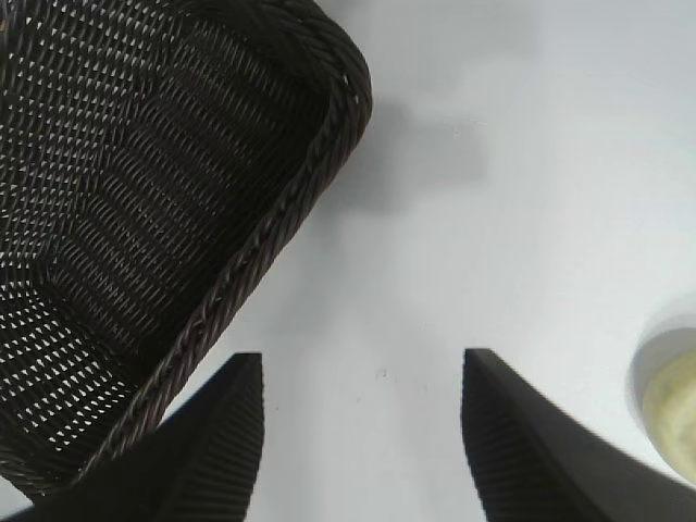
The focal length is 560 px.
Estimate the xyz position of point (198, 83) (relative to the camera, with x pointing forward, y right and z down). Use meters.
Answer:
(0.344, -0.093, -0.098)

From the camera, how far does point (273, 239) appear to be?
232 mm

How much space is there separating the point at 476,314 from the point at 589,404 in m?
0.075

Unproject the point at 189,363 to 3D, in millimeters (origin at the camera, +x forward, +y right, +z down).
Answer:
(253, -72, 52)

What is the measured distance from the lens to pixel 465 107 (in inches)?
12.15

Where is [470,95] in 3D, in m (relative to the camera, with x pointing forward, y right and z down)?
(0.308, 0.063, -0.081)

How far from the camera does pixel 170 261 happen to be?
1.201ft

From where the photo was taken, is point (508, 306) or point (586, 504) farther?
point (508, 306)

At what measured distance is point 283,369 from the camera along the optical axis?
353 millimetres

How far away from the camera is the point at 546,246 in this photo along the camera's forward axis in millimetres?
306

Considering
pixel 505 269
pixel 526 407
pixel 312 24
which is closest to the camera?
pixel 526 407

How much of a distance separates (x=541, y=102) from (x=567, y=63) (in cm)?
2.2

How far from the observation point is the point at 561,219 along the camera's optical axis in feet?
0.994

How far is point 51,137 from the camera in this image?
0.325 meters

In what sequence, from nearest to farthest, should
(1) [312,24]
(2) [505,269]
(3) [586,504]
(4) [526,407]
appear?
1. (3) [586,504]
2. (4) [526,407]
3. (1) [312,24]
4. (2) [505,269]

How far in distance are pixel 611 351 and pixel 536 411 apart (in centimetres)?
23.7

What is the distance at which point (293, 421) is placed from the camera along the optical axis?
1.160ft

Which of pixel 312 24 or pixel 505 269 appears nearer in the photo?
pixel 312 24

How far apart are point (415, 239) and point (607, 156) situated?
107mm

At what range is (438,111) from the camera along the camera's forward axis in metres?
0.313

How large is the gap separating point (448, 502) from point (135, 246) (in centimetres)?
25.0

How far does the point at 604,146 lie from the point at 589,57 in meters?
0.046

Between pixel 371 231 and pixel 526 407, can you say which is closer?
pixel 526 407
